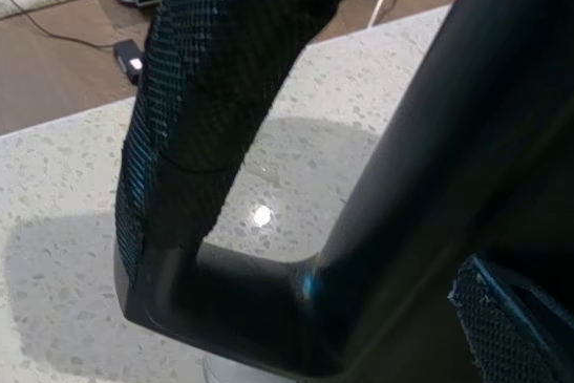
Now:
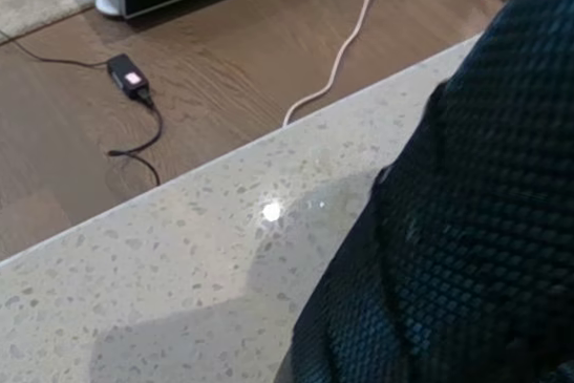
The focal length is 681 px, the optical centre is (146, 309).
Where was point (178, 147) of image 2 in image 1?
hidden
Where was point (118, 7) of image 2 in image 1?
out of view
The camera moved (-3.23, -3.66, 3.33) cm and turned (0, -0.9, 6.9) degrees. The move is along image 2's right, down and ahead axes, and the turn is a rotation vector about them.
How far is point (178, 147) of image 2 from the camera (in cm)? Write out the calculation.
In image 1: hidden, so can't triangulate
Depth by eye ≈ 141.9 cm
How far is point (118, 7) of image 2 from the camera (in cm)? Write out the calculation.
In image 1: out of view, so can't triangulate
Depth by eye ≈ 155.9 cm
